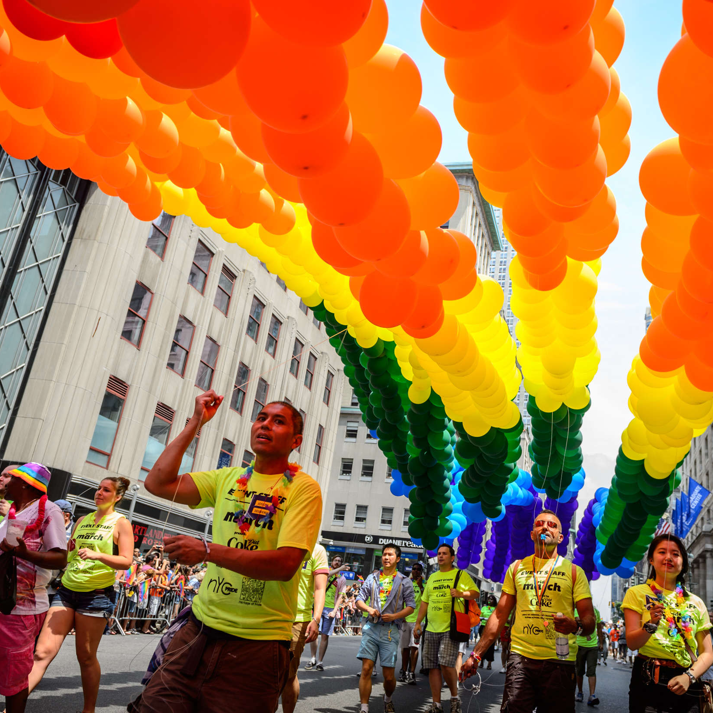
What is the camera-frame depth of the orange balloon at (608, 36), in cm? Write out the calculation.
Opposite edges: (611, 6), (608, 65)
Physical size parallel to the image plane ~ 36.4 cm
Size in pixels = sqrt((611 - 608)**2 + (65 - 6)**2) = 59 px
Focal length ~ 680 px
Distance = focal length * physical size / size in pixels = 680 * 36.4 / 59 = 419.5 cm
